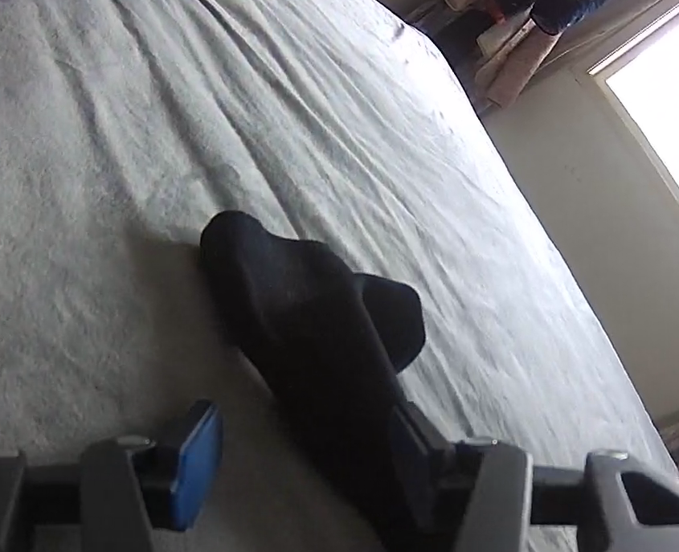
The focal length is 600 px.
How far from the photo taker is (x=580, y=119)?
2.311m

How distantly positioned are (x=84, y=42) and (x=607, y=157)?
7.954 ft

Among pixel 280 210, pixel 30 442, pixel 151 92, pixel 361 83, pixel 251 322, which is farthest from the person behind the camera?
pixel 361 83

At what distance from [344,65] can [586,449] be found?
18.02 inches

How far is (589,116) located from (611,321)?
33.31 inches

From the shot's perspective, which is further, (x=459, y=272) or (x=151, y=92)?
(x=459, y=272)

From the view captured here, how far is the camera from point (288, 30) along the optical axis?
0.483 metres

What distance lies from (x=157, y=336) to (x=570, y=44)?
250.4 cm

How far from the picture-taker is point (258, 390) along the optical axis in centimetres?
18.4

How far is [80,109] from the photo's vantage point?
0.189 m

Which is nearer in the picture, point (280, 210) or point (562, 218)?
point (280, 210)

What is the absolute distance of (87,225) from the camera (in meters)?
0.163

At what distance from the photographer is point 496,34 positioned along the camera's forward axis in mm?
2174

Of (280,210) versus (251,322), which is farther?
(280,210)

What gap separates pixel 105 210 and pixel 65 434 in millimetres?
77

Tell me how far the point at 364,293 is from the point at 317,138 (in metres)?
0.201

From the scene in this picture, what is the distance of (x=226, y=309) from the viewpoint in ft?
0.617

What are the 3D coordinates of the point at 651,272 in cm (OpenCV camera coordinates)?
(127.4, -1.2, 221.9)

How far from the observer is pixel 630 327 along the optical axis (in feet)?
7.370

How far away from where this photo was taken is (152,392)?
0.149 m

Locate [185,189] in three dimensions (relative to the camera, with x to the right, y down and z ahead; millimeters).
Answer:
(-57, -32, 217)

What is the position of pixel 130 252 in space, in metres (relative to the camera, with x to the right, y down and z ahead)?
(-0.062, -0.007, 0.172)

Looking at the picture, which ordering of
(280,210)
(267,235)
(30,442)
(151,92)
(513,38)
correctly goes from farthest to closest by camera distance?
(513,38), (280,210), (151,92), (267,235), (30,442)
